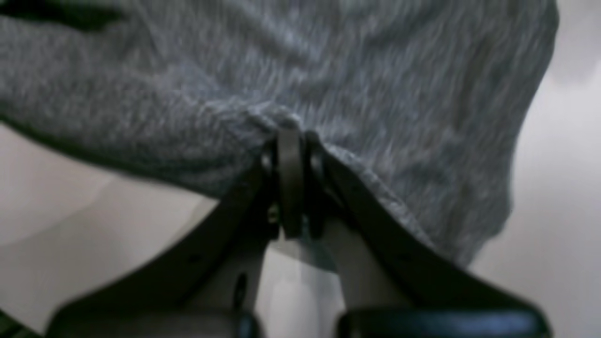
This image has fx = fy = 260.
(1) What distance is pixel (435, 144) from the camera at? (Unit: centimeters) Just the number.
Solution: 14.0
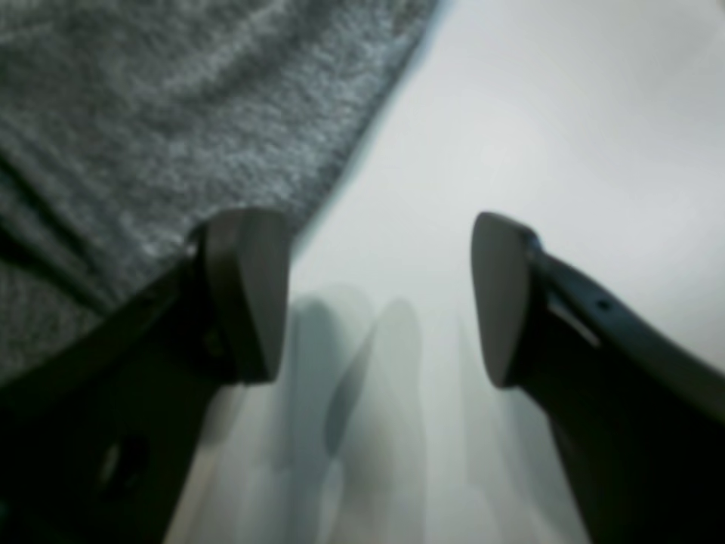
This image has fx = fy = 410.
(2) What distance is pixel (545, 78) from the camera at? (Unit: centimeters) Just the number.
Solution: 16.4
